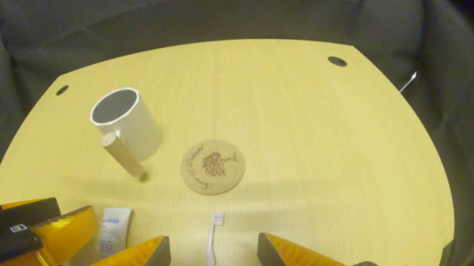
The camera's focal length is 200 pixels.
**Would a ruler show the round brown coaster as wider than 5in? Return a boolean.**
false

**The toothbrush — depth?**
8.3in

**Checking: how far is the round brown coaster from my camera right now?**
9.8in

